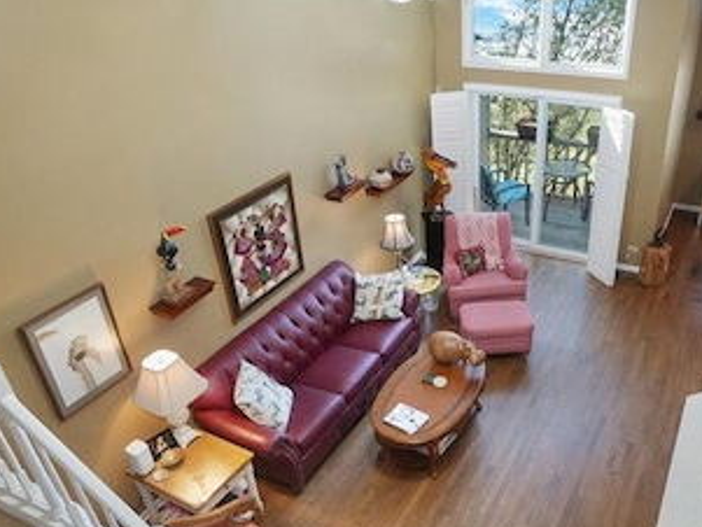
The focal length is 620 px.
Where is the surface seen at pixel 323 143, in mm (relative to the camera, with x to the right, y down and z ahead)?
(-181, -981, 5262)

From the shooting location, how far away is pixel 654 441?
4.36 metres

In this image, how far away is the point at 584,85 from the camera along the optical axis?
20.2 feet

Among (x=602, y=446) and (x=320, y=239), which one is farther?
(x=320, y=239)

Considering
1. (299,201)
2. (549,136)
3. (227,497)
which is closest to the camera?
(227,497)

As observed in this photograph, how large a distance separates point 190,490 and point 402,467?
1.48m

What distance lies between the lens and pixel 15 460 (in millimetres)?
2937

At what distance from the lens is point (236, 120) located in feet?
14.6

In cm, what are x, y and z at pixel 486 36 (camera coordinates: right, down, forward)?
(149, -242, 656)

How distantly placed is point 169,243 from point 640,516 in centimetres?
355

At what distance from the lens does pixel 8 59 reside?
321 centimetres

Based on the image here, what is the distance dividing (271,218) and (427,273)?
1.70 metres

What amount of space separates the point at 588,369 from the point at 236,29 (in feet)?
12.8

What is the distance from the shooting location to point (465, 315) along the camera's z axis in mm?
5608

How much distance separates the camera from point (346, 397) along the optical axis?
472 centimetres

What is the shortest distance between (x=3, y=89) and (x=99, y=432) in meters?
1.98

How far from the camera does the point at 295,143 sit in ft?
16.3

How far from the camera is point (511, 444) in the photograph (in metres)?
4.56

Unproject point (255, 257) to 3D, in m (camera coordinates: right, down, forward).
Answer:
(-0.66, -0.03, 4.79)

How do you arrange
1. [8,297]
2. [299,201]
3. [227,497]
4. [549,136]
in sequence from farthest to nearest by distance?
1. [549,136]
2. [299,201]
3. [227,497]
4. [8,297]

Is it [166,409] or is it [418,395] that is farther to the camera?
[418,395]

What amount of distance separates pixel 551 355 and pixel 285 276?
2.52 meters

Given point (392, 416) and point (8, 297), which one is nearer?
point (8, 297)
